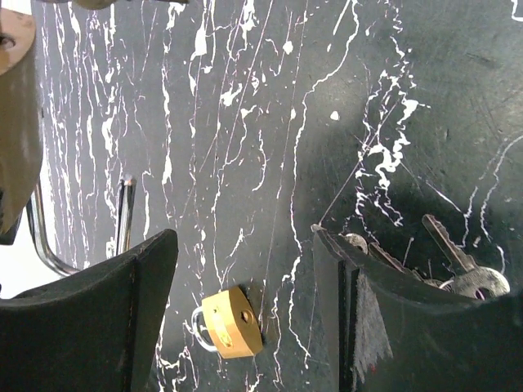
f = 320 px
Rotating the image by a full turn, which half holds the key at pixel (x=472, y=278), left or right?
right
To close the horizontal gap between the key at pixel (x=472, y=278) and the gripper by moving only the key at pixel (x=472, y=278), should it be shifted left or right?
left
